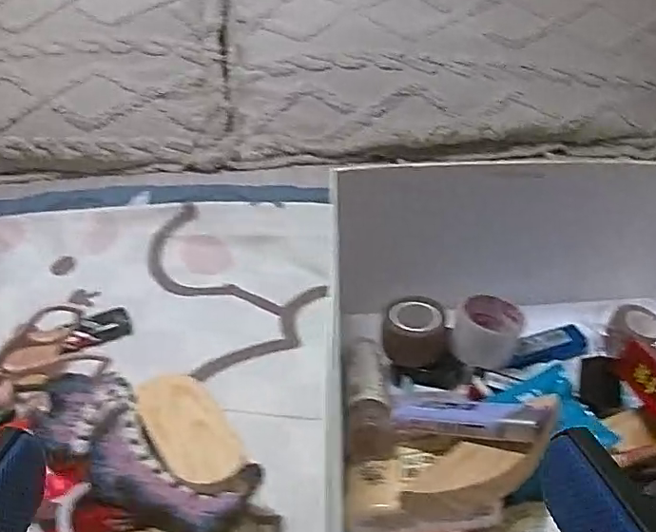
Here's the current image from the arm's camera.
Identify whichever of point [181, 507] and point [23, 488] lies farther from the camera. Answer in a sentence. Answer: Point [181, 507], it's more distant.
Is the gap between the camera and point [1, 14] smaller than 2000 mm? Answer yes or no. Answer: Yes.
what's the real distance point [23, 488] to point [181, 507]
No need to be exact. Tell me briefly. Answer: About 181 mm apart.
How much further from the camera does point [646, 318] appear to be than point [297, 474]? No need to be exact. Answer in a sentence. Answer: It's 47 mm farther away.
Checking: how far is point [417, 462] from my camera right now? No need to be exact. Answer in a sentence. Answer: Point [417, 462] sits about 270 mm away.
Say the depth of point [427, 45]. No need to be exact. Tell me briefly. Answer: Approximately 709 mm.
